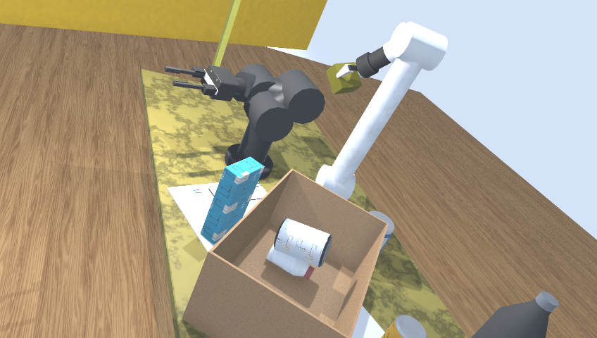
depth reading for the spot at (203, 190): 1.086 metres.
more distant of the can at (303, 242) / the block at (343, 81): The block.
the spot at (352, 251) camera distance: 1.026 metres.
the box at (231, 198) distance from lens: 0.874 metres.
